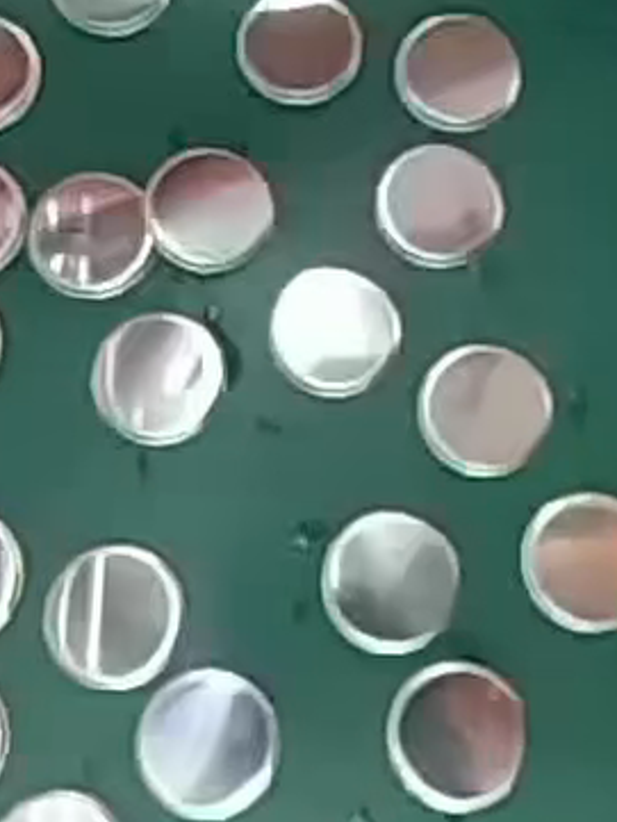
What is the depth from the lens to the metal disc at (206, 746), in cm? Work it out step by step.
Edges: (206, 668), (206, 821)
Physical span across the view ≈ 3.4 cm
Apparent span = 821 − 668 = 153 px
Focal length ≈ 1590 px
Depth = focal length × physical span / apparent span = 1590 × 3.4 / 153 = 35.3 cm
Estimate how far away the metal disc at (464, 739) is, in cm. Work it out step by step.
Edges: (456, 661), (456, 816)
Physical span across the view ≈ 3.4 cm
Apparent span = 816 − 661 = 155 px
Depth = focal length × physical span / apparent span = 1590 × 3.4 / 155 = 34.9 cm
